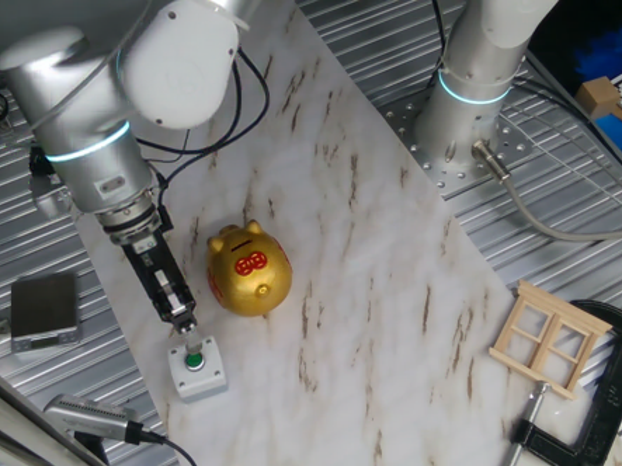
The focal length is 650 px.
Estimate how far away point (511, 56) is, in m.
0.992
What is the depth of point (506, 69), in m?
1.015
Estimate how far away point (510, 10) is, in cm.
89.7
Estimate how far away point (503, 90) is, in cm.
107.0
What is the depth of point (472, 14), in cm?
95.2
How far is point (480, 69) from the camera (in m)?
1.011
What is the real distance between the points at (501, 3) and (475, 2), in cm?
5.6
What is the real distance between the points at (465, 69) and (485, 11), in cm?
12.4
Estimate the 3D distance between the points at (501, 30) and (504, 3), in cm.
5.4
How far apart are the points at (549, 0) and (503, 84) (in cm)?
17.2
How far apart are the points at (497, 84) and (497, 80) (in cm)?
1.1
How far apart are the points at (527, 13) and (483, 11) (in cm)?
6.0
